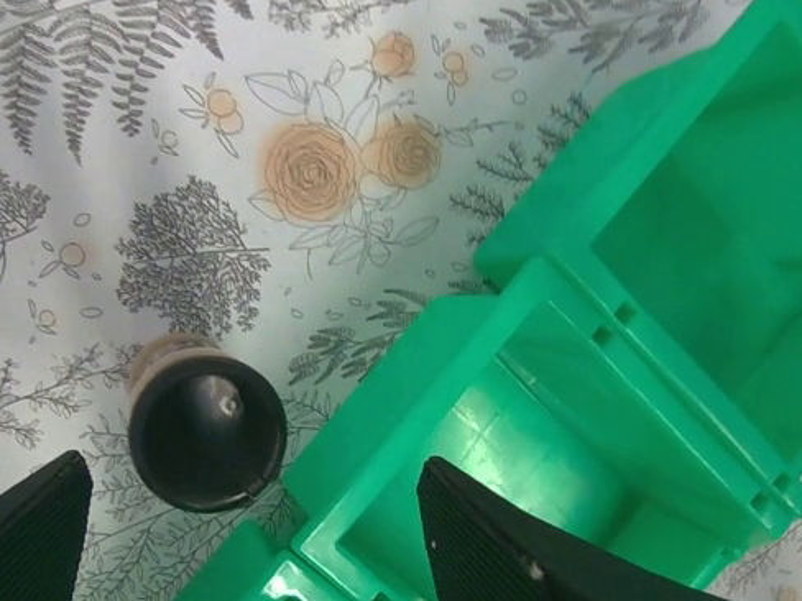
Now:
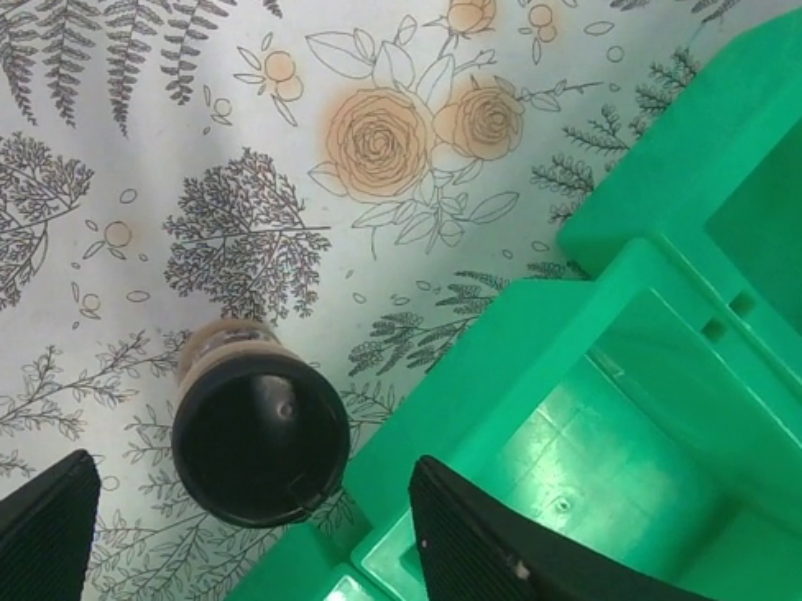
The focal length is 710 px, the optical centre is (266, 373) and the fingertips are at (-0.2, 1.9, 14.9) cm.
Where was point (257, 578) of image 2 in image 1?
[205, 577]
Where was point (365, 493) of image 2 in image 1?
[305, 491]
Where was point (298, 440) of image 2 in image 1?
[242, 432]
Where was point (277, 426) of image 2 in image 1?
[222, 419]
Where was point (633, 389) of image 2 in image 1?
[544, 395]
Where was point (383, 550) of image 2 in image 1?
[321, 536]
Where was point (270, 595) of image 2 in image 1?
[217, 588]
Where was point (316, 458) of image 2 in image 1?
[258, 447]
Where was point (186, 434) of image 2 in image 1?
[141, 435]
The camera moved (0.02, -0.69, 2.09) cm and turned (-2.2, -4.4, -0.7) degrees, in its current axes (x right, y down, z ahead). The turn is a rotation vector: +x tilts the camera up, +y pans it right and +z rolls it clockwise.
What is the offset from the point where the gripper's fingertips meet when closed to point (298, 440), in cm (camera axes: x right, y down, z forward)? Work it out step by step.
Match in image 1: (242, 432)
Lens distortion: small
Without the rotation = (242, 432) rotated by (2.2, 4.4, 0.7) degrees = (296, 405)
Parallax in y = 405 − 440 = -35 px
Pixels from centre = 405 − 373 = 32 px
Depth = (focal length × move down − pixels from centre × move ahead) ÷ parallax = (710 × (-0.69) − 32 × 2.09) ÷ (-35) = (-489.9 − 66.88) ÷ (-35) = -556.78 ÷ (-35) = 15.9 cm
Right of the camera = (x − centre x) × depth ÷ focal length = (298 − 266) × 15.9 ÷ 710 = 0.7 cm
Down from the camera = (y − centre y) × depth ÷ focal length = (440 − 373) × 15.9 ÷ 710 = 1.5 cm
Offset = (right, down, depth) − fingertips = (0.7, 1.5, 15.9) − (-0.2, 1.9, 14.9) = (0.9, -0.4, 1.0) cm
Between the fingers? maybe
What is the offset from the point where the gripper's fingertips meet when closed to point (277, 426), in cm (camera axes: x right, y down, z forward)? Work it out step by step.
Match in image 1: (222, 419)
Lens distortion: small
Without the rotation = (222, 419) rotated by (2.2, 4.4, 0.7) degrees = (276, 391)
Parallax in y = 391 − 426 = -35 px
Pixels from centre = 391 − 373 = 18 px
Depth = (focal length × move down − pixels from centre × move ahead) ÷ parallax = (710 × (-0.69) − 18 × 2.09) ÷ (-35) = (-489.9 − 37.62) ÷ (-35) = -527.52 ÷ (-35) = 15.1 cm
Right of the camera = (x − centre x) × depth ÷ focal length = (277 − 266) × 15.1 ÷ 710 = 0.2 cm
Down from the camera = (y − centre y) × depth ÷ focal length = (426 − 373) × 15.1 ÷ 710 = 1.1 cm
Offset = (right, down, depth) − fingertips = (0.2, 1.1, 15.1) − (-0.2, 1.9, 14.9) = (0.4, -0.8, 0.2) cm
Between the fingers? maybe
